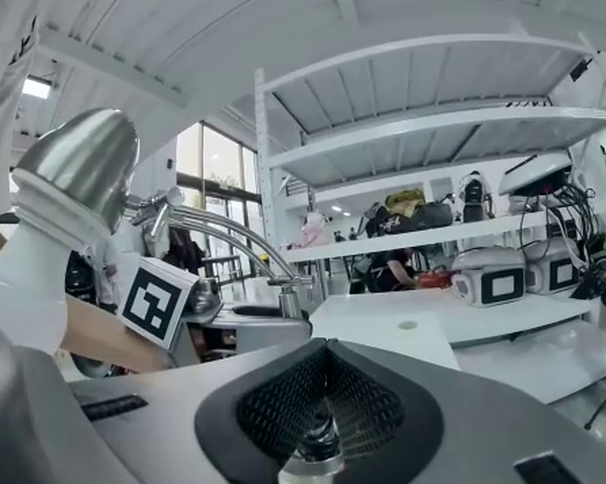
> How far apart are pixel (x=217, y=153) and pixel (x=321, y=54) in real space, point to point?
4.7 metres
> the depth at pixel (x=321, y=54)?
1.3 metres
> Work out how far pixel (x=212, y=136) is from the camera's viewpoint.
5.0 metres
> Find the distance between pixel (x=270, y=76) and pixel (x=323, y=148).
1.4 metres
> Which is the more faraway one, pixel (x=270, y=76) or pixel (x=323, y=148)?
pixel (x=270, y=76)
